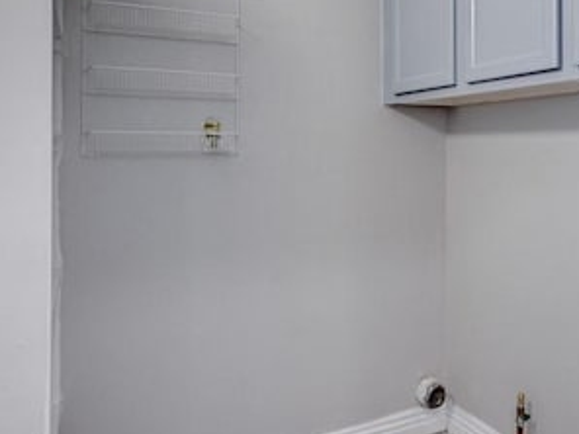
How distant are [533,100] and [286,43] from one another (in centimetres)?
93

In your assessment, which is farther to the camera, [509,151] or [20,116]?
[509,151]

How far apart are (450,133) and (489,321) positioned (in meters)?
0.79

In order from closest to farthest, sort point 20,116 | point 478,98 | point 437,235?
point 20,116, point 478,98, point 437,235

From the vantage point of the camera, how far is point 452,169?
7.70ft

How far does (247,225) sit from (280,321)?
388 millimetres

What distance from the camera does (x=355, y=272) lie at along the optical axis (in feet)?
7.60

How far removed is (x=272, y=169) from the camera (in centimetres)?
215

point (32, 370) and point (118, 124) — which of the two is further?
point (118, 124)

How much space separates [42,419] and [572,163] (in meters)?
1.57

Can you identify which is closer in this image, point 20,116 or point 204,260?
point 20,116

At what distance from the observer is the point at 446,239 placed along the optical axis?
2424 millimetres

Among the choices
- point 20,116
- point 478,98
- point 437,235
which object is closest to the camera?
point 20,116

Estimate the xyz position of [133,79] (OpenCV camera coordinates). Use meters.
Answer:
(-0.49, -0.46, 1.95)

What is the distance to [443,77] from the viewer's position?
1869 millimetres

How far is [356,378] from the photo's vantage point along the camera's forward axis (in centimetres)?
237

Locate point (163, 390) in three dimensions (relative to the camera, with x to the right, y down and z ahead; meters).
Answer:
(-0.39, 0.57, 2.13)

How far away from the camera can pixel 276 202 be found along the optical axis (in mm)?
2173

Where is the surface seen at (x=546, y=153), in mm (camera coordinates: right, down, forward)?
(890, -215, 1830)

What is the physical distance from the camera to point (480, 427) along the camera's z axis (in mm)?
2292

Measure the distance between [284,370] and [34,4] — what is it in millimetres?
1517

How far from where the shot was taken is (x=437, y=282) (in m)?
2.45

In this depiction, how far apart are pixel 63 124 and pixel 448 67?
124cm
